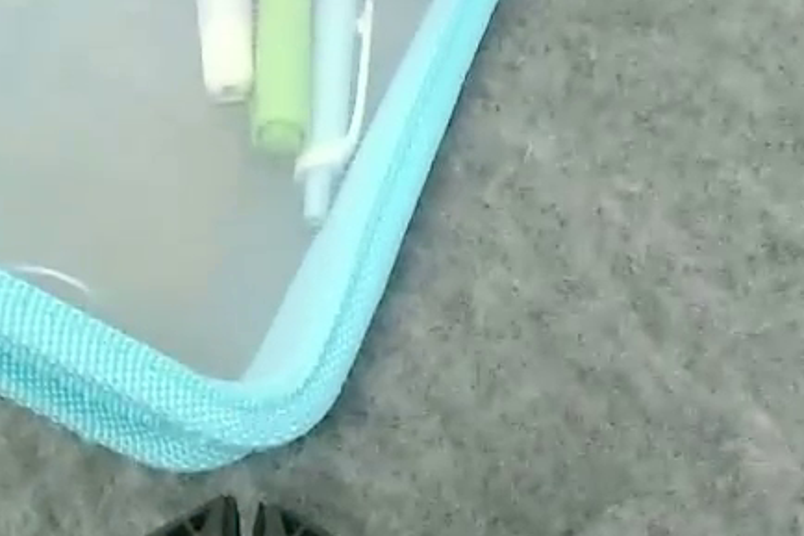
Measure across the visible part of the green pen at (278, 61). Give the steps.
Actual size ≈ 1.3 cm
Edge pixels: (254, 61), (310, 61)
Apparent size = 310 − 254 = 56 px
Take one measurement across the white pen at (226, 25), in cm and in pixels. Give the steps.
Actual size ≈ 1.2 cm
Edge pixels: (199, 25), (252, 25)
Apparent size = 252 − 199 = 53 px
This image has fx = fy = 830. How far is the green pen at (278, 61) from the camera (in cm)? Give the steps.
Distance = focal length × actual size ÷ apparent size = 830 × 1.3 ÷ 56 = 19.3 cm
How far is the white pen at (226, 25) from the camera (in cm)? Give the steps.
Distance = focal length × actual size ÷ apparent size = 830 × 1.2 ÷ 53 = 18.8 cm
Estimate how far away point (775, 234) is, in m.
0.21
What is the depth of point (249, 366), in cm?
16.8
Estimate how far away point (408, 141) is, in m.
0.18
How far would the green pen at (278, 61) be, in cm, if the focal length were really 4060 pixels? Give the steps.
Distance = focal length × actual size ÷ apparent size = 4060 × 1.3 ÷ 56 = 94.2 cm
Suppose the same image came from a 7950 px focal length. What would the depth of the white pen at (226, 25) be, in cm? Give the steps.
Distance = focal length × actual size ÷ apparent size = 7950 × 1.2 ÷ 53 = 180.0 cm
